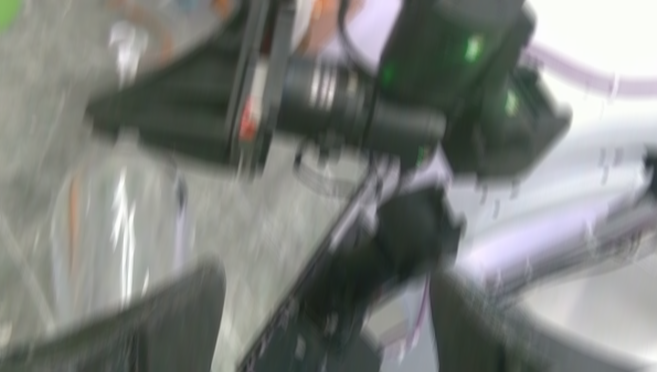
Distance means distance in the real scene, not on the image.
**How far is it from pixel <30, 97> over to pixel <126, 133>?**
7.2 inches.

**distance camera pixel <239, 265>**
17.5 inches.

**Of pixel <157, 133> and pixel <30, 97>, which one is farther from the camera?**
Pixel <30, 97>.

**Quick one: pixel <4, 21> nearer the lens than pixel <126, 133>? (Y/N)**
Y.

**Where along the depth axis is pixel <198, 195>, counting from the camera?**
18.1 inches.

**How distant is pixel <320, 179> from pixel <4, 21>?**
17.7 inches.

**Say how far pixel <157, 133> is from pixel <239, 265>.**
8.2 inches.

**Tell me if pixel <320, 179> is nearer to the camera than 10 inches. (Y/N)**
N.

